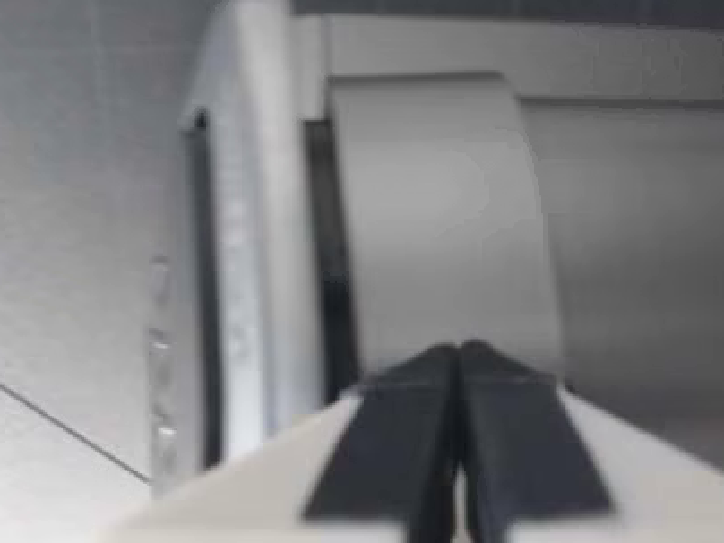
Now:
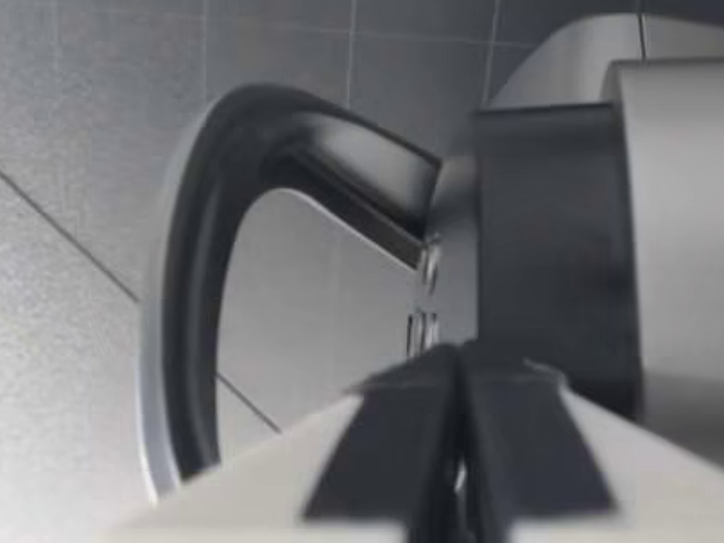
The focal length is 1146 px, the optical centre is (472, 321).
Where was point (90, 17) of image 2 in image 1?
out of view
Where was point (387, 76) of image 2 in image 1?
[139, 90]
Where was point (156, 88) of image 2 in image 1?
out of view
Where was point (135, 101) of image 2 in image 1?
out of view
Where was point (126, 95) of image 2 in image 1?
out of view
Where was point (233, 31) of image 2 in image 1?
out of view
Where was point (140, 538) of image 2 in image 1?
on the gripper
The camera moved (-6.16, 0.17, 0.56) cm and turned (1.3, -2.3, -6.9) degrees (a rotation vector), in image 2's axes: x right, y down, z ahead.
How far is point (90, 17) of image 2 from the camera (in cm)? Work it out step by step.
Same point in image 1: out of view, so can't triangulate
Depth ≈ 39.6 cm
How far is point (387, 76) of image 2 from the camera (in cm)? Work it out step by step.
Same point in image 1: (139, 90)
Lens distortion: small
Corrected for the turn = (139, 90) rotated by (-1.3, 2.3, 6.9) degrees = (218, 84)
Shift in x = 218 - 387 = -169 px
Pixels from centre = 218 - 472 = -254 px
Depth = (focal length × move right - pixels from centre × move ahead) / shift = (1146 × (-6.16) - (-254) × 0.56) / (-169) = (-7059.36 - (-142.24)) / (-169) = -6917.12 / (-169) = 40.9 cm
